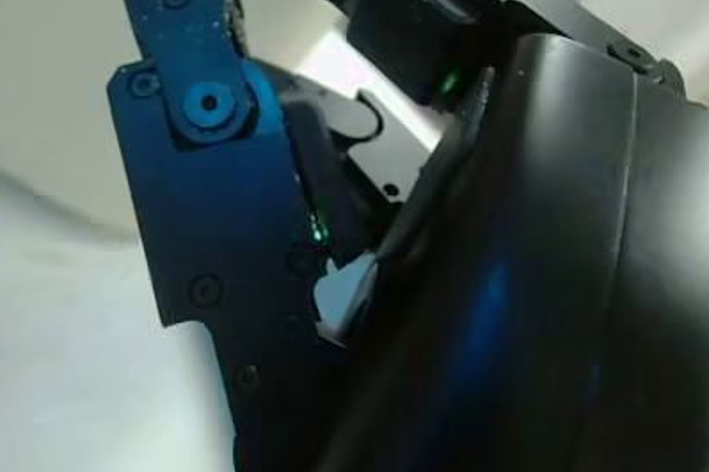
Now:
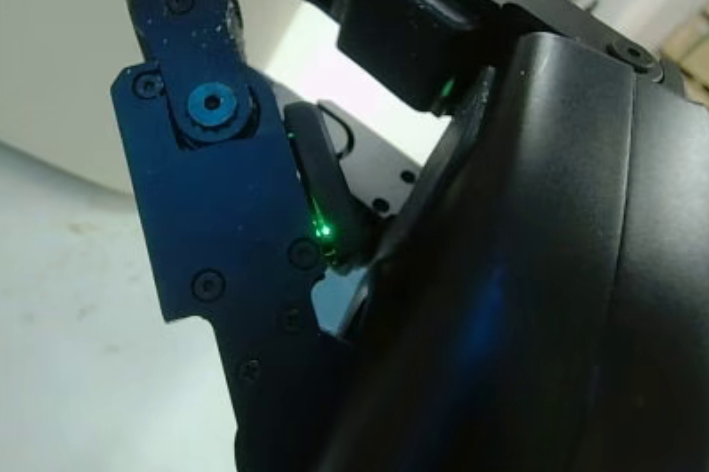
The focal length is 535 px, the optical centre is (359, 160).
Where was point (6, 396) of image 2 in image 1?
out of view
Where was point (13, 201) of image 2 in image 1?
out of view
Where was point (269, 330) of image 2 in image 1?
on the gripper
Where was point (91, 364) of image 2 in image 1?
out of view
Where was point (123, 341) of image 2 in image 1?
out of view
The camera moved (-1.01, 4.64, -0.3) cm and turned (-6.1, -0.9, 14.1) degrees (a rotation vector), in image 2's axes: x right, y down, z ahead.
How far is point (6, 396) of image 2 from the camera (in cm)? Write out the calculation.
Same point in image 1: out of view, so can't triangulate
Depth by eye ~ 15.9 cm
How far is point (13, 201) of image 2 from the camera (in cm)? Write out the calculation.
Same point in image 1: out of view, so can't triangulate
Depth by eye ~ 20.7 cm
